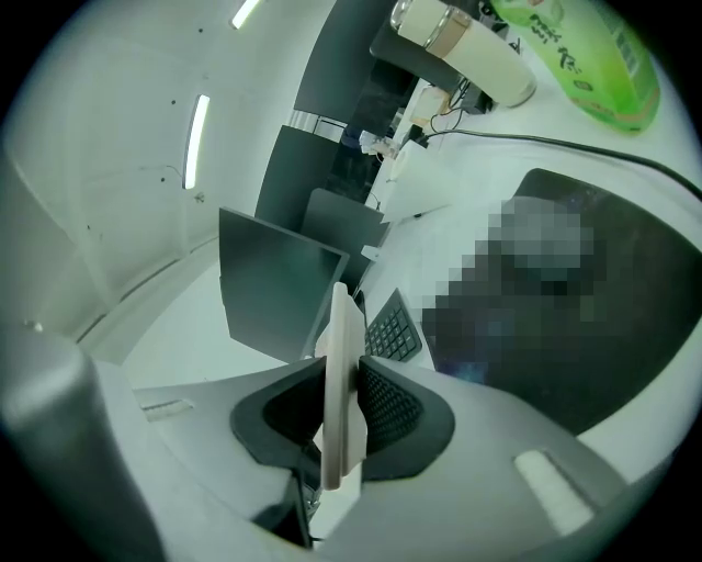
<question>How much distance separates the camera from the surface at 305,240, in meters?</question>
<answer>0.317 meters.</answer>
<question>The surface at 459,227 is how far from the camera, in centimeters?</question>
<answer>21.2 centimeters.</answer>
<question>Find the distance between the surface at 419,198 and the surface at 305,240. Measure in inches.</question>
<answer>9.0 inches.</answer>
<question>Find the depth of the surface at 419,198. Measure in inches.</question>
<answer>10.6 inches.</answer>
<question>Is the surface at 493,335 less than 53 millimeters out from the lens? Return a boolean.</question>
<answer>False</answer>
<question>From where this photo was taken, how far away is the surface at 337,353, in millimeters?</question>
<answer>97 millimeters.</answer>
